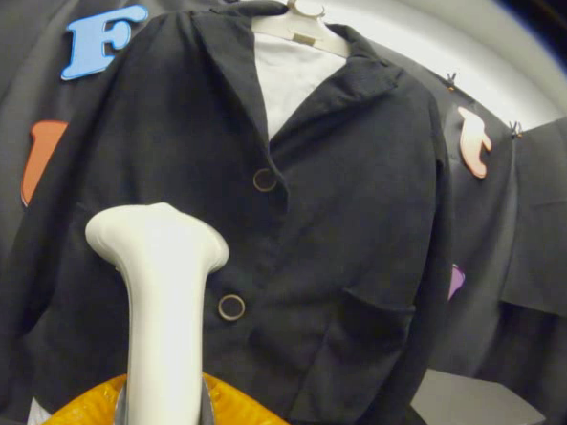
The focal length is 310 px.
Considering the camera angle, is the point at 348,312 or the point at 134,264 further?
the point at 348,312

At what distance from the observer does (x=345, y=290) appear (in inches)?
10.43

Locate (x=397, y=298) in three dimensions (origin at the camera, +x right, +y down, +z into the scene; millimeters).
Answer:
(118, 87, 277)

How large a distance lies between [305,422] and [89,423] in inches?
9.17

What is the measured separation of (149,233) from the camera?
0.480 ft

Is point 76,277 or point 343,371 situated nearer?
point 76,277

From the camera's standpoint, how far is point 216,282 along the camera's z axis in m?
0.242

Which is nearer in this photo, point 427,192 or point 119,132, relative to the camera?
point 119,132

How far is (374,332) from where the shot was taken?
10.39 inches

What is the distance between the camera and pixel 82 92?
0.652m

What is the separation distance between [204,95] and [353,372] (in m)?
0.330

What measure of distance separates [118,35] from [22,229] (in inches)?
32.50

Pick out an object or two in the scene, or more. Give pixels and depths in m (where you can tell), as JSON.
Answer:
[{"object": "steamer", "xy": [161, 327], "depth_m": 0.113}, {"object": "hanger", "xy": [304, 26]}]

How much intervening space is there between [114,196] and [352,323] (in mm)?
251

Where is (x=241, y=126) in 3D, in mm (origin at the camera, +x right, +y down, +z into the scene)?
(-32, -89, 267)

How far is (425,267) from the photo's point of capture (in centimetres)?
32.9

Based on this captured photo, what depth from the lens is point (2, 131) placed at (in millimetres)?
541

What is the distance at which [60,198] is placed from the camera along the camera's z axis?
23.5 cm
